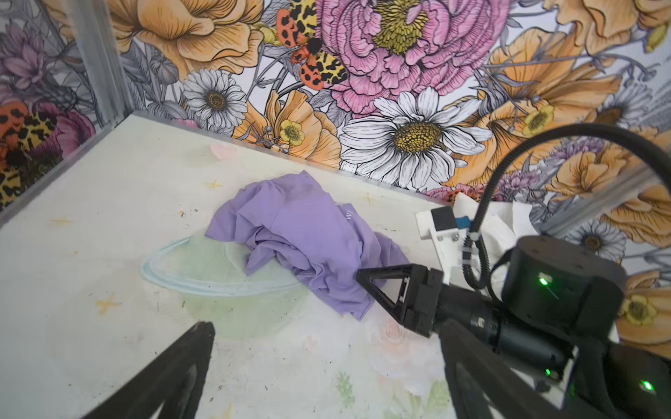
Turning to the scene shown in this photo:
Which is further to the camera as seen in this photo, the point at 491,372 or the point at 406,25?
the point at 406,25

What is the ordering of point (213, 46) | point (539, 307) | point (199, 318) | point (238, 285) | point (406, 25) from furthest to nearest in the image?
point (213, 46), point (406, 25), point (238, 285), point (199, 318), point (539, 307)

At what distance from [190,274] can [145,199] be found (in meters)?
0.147

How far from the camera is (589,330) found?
0.180m

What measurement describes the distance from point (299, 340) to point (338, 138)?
1.309 ft

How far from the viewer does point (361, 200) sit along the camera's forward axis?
54.0 centimetres

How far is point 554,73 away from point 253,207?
602mm

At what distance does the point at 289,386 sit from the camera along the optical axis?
0.285 metres

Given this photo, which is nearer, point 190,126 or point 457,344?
point 457,344

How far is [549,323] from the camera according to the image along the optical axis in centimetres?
19.6

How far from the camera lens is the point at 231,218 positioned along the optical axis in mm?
372

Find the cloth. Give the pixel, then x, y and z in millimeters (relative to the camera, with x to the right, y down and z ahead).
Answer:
[301,232], at (-36, 40, 327)

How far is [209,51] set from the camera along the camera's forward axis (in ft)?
1.436

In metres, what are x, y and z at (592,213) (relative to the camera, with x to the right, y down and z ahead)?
(0.751, 0.030, 0.666)

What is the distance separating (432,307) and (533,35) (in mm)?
482

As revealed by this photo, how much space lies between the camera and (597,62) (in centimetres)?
43.8

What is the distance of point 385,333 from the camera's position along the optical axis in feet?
1.192

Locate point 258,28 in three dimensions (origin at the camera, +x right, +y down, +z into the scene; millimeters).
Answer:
(-121, -284, 411)
